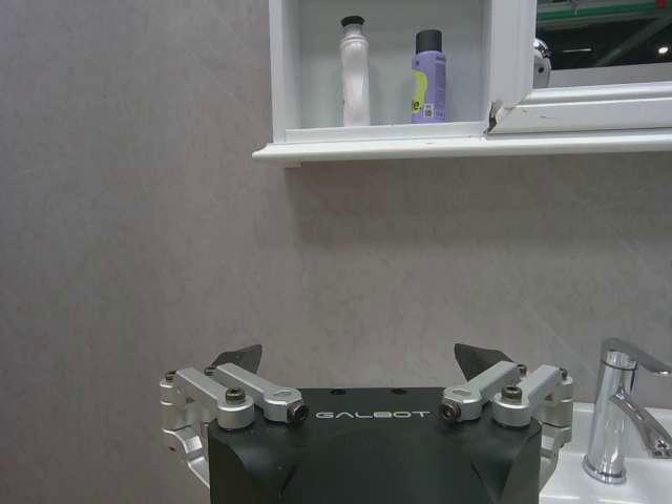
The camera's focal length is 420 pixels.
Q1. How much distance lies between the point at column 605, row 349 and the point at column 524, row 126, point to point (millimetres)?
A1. 300 millimetres

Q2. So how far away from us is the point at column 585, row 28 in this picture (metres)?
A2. 0.516 metres

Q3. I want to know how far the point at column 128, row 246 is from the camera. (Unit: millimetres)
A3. 710 millimetres

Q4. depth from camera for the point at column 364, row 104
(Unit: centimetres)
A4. 54.1 centimetres

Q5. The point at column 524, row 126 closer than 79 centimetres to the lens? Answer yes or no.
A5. yes

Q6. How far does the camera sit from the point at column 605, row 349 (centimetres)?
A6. 51.9 centimetres

